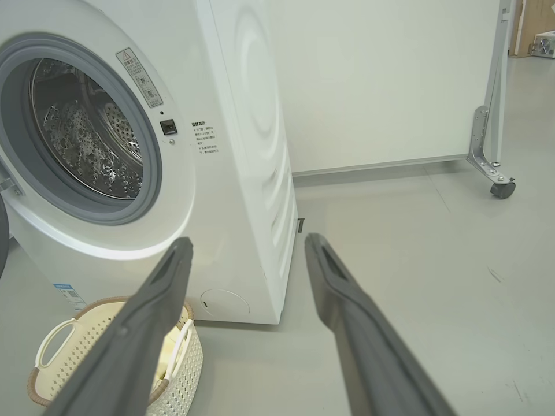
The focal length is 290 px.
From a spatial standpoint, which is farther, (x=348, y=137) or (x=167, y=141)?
(x=348, y=137)

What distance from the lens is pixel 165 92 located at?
381mm

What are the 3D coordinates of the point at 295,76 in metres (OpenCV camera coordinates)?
(0.056, -0.422, 0.927)

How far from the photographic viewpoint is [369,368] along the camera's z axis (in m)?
0.07

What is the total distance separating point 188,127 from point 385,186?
2.789 feet

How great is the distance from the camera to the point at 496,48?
852mm

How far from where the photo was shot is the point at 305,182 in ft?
3.92

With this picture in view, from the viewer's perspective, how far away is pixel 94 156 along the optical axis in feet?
1.76

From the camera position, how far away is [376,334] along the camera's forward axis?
0.07 metres

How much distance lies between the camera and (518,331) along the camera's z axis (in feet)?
1.82

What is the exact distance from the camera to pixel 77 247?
0.58 meters

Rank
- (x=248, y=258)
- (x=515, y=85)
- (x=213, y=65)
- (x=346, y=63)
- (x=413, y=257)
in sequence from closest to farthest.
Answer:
(x=213, y=65) < (x=248, y=258) < (x=413, y=257) < (x=346, y=63) < (x=515, y=85)

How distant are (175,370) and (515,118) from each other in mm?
1671

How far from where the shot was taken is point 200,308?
2.021 ft

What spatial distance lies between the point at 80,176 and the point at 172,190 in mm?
231

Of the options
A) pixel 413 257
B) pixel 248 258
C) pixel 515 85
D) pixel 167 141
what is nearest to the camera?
pixel 167 141

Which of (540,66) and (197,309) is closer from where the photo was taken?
(197,309)

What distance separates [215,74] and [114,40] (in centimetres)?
14.5

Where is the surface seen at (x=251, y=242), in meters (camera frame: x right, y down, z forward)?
(-0.046, 0.058, 0.486)

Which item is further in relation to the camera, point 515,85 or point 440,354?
point 515,85

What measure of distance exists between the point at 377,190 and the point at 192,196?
2.505 feet

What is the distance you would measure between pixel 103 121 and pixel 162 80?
237 millimetres

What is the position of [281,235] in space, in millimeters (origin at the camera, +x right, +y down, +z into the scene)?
(8, 62, 662)
